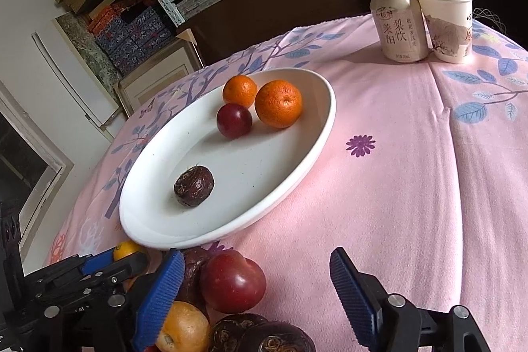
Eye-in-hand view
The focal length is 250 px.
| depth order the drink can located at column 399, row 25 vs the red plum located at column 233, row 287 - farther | The drink can. |
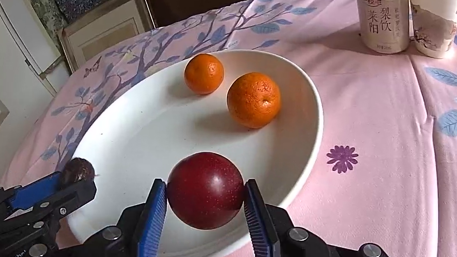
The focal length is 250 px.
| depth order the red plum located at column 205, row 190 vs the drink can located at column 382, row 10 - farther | The drink can. |
